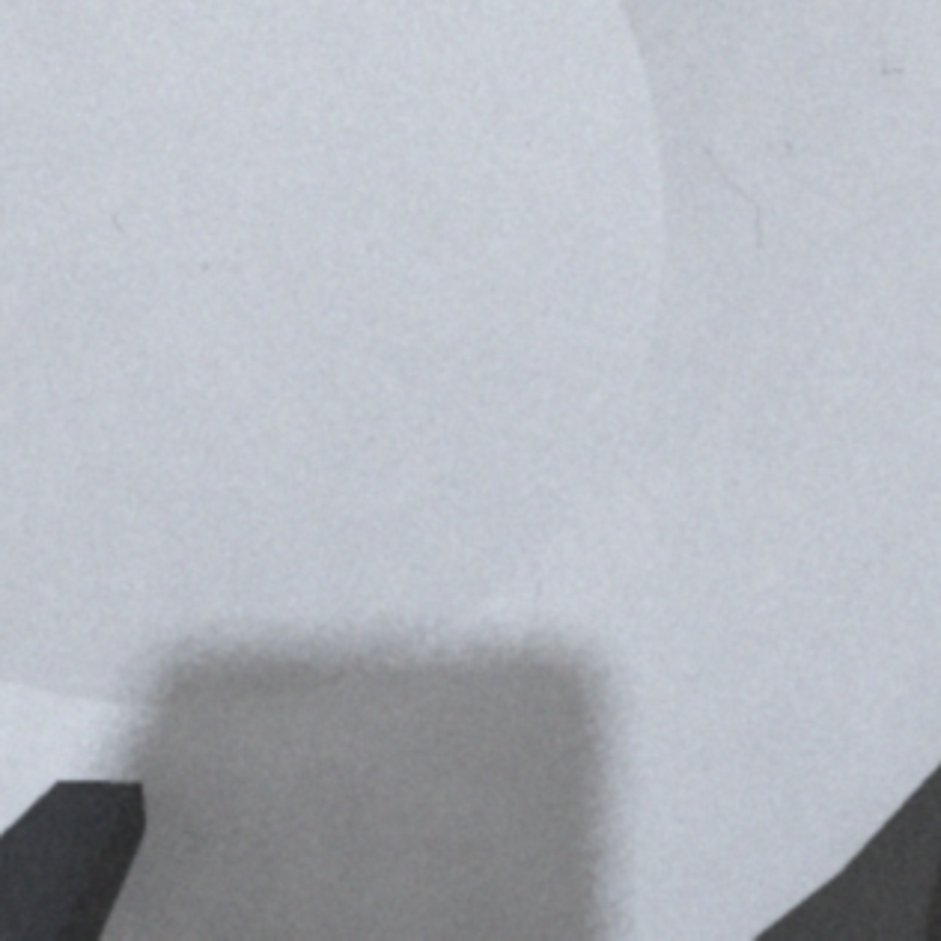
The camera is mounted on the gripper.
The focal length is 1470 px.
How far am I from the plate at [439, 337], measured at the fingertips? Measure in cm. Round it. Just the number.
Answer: 4
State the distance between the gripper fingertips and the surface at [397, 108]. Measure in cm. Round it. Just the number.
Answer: 6
